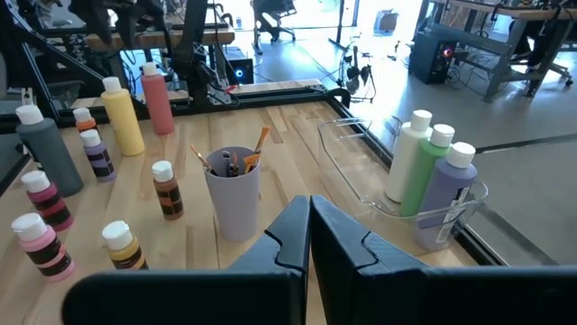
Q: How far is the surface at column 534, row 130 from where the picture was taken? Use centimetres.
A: Approximately 243.2 centimetres
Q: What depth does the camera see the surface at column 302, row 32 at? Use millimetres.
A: Approximately 4724 millimetres
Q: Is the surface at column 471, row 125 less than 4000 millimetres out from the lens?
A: Yep
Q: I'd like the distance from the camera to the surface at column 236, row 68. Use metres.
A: Approximately 2.336 metres
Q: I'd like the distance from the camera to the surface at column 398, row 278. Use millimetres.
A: Approximately 44 millimetres
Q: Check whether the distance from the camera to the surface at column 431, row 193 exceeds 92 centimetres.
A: Nope
